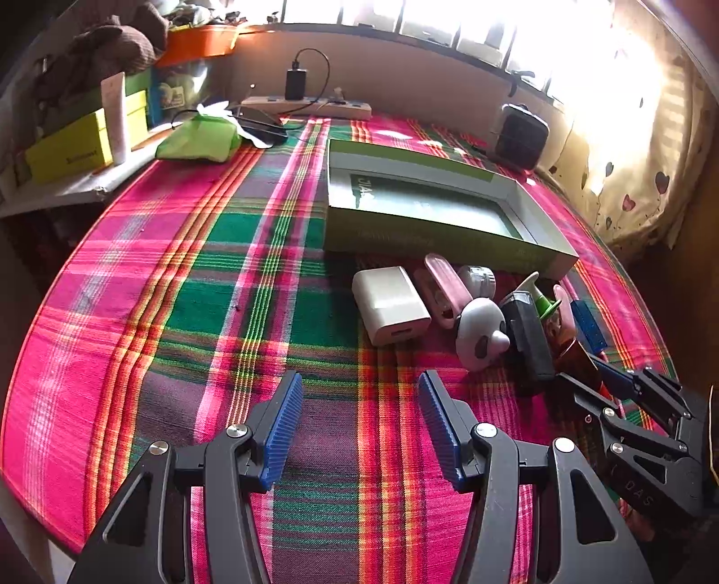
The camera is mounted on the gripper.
the white charger @ (393, 311) width across:
3.4 centimeters.
the white charger @ (393, 311) observed depth:
14.3 centimeters.
